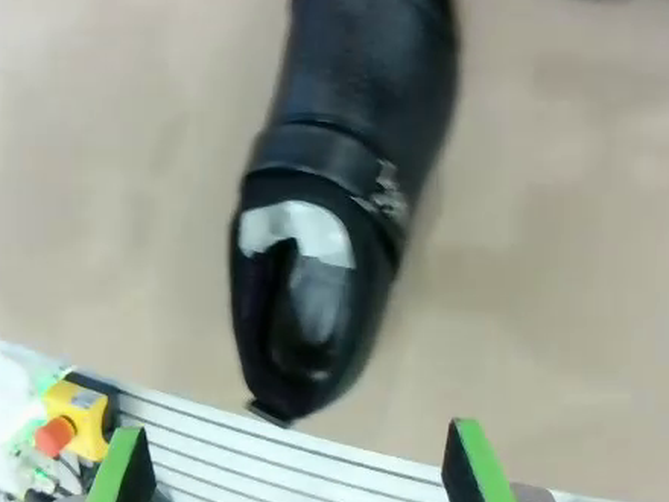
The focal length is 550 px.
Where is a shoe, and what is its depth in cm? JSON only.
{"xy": [338, 162], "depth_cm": 21.2}
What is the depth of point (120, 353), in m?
0.41
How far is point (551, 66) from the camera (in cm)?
24.2
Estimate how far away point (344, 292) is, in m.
0.23
